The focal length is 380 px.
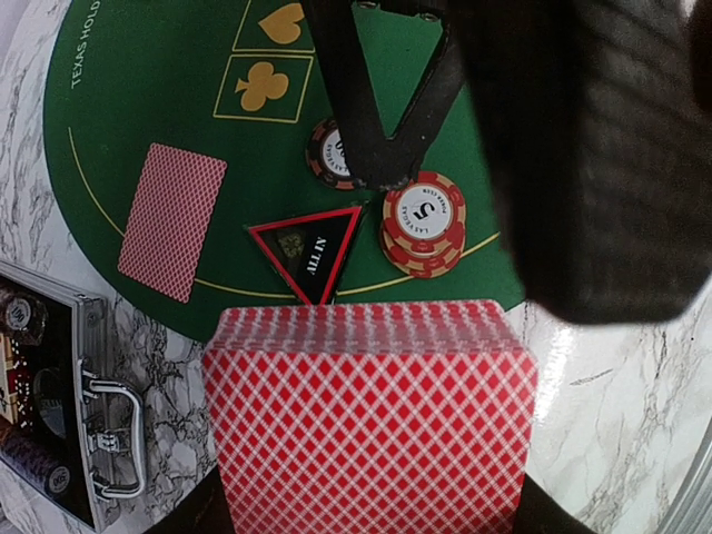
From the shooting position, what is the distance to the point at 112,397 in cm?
22.8

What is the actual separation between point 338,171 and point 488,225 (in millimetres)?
82

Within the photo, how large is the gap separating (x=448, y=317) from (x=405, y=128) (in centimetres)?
5.6

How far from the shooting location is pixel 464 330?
0.220 ft

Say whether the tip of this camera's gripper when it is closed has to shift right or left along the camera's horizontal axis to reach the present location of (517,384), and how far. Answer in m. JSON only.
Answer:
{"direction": "right", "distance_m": 0.026}

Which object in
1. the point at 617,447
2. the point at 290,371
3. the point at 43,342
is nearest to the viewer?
the point at 290,371

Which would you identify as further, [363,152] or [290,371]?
[363,152]

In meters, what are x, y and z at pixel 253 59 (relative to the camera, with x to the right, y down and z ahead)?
(-0.067, -0.130, 0.196)

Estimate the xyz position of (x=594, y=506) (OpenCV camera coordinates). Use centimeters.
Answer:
(15.9, 15.9, 18.9)

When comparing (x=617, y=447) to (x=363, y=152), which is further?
(x=617, y=447)

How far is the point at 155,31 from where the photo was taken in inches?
8.01

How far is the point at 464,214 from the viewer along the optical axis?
6.86 inches

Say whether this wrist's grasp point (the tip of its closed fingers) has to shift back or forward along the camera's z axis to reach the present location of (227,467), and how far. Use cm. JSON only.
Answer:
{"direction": "back", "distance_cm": 2.5}

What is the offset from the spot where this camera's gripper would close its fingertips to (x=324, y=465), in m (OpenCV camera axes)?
(-0.008, -0.017, -0.028)

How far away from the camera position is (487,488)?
63 millimetres

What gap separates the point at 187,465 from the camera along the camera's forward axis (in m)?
0.223

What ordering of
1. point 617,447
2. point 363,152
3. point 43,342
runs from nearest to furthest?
point 363,152, point 617,447, point 43,342

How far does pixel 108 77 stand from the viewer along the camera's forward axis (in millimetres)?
210

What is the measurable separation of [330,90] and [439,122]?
0.032m

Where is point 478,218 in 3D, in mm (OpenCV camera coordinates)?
(60, -29, 186)

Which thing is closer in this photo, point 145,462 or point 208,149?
point 208,149

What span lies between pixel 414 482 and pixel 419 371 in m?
0.024

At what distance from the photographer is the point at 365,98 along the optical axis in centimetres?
9.3

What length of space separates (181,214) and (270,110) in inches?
3.20

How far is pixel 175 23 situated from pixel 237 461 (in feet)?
0.900

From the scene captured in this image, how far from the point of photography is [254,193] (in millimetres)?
201

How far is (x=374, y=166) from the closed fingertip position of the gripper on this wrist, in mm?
83
